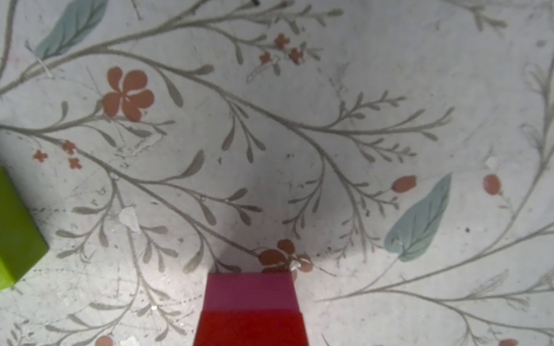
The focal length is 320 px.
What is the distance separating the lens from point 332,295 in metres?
0.12

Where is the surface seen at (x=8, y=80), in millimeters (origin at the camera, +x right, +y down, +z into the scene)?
(-81, -26, 92)

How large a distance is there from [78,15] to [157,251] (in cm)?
7.3

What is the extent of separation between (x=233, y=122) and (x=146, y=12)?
0.124 feet

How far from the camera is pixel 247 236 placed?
11.4cm

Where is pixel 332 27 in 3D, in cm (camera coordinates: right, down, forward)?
(1.6, -4.0, 9.7)

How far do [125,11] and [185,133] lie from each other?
0.04 m

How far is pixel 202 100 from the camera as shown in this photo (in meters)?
0.10

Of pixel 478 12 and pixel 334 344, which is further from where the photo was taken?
pixel 334 344

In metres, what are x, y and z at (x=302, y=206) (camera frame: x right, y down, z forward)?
(0.009, 0.011, 0.113)

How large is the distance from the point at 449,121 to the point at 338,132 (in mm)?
36

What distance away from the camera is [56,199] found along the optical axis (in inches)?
4.08

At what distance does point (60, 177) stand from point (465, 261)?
0.488 feet

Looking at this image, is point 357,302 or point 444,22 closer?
point 444,22

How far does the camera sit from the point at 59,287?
0.370 ft

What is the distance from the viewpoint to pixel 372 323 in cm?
13.0

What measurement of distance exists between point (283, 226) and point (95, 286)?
74mm

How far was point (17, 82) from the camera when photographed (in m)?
0.09

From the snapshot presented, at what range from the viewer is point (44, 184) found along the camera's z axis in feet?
0.33

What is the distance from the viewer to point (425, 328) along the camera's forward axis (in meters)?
0.13

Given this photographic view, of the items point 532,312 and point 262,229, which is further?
point 532,312
